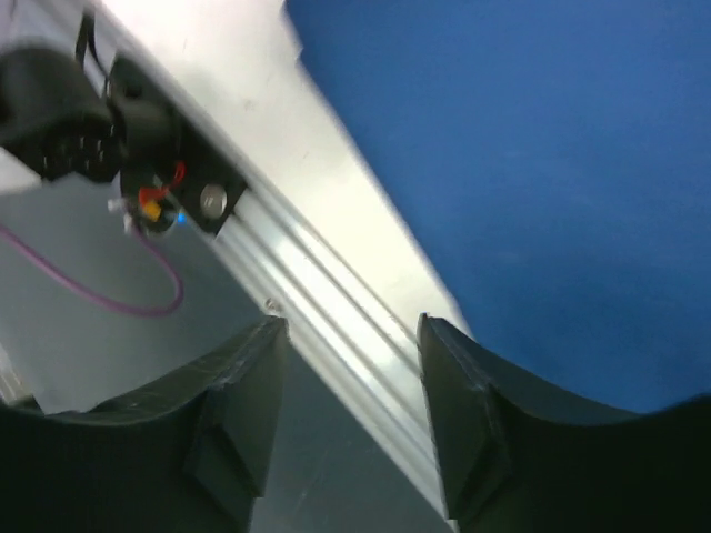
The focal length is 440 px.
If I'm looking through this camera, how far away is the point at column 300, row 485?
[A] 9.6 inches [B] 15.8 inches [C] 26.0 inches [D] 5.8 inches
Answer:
B
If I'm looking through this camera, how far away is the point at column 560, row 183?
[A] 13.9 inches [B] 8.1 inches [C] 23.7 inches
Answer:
B
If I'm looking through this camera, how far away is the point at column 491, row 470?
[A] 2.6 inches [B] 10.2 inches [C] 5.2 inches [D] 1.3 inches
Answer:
A
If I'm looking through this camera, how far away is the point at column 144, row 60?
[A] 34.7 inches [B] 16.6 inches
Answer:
B
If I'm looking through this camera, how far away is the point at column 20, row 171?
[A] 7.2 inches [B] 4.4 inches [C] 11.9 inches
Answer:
C
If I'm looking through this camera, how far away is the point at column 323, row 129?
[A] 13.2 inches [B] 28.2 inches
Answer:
A
